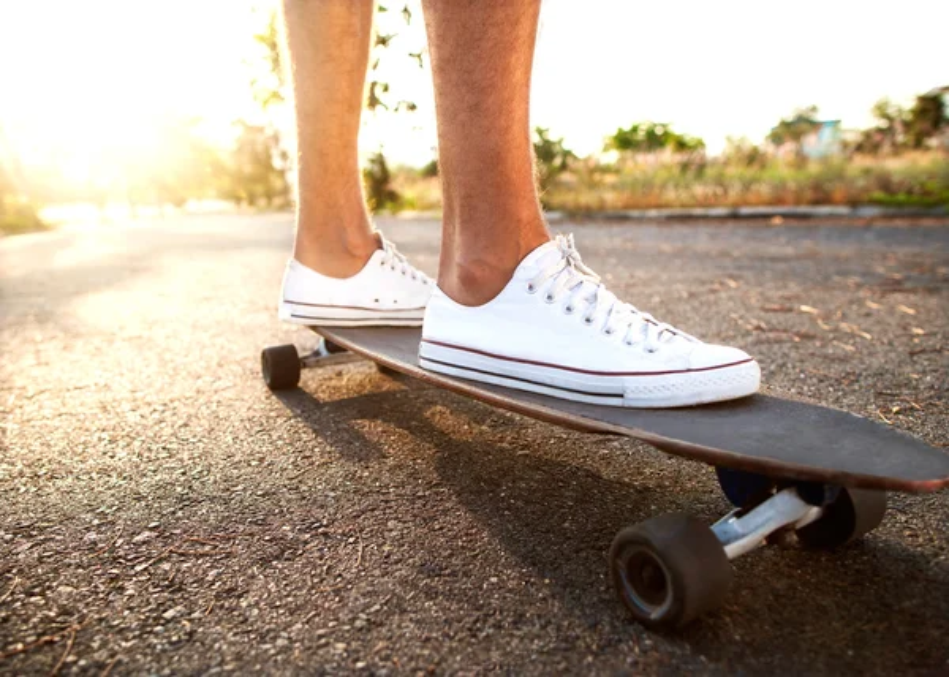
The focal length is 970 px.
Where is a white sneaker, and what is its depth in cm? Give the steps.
Location: (578, 340)
Endpoints: (426, 312), (758, 378)
Size in the image = √((758 − 426)² + (378 − 312)²) = 338 px
Physical size ≈ 27.1 cm
Distance from the camera = focal length × physical size ÷ size in the image = 970 × 27.1 ÷ 338 = 77.8 cm
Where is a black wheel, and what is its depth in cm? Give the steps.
Location: (669, 570)
Endpoints: (609, 562), (729, 578)
Size in the image = √((729 − 609)² + (578 − 562)²) = 121 px
Physical size ≈ 7.5 cm
Distance from the camera = focal length × physical size ÷ size in the image = 970 × 7.5 ÷ 121 = 60.1 cm
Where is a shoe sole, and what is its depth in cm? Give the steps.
Location: (597, 383)
Endpoints: (419, 364), (755, 389)
Size in the image = √((755 − 419)² + (389 − 364)²) = 337 px
Physical size ≈ 25.7 cm
Distance from the camera = focal length × physical size ÷ size in the image = 970 × 25.7 ÷ 337 = 74.0 cm
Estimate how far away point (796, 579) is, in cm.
66.1
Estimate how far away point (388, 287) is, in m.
1.059
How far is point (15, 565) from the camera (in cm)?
69.4
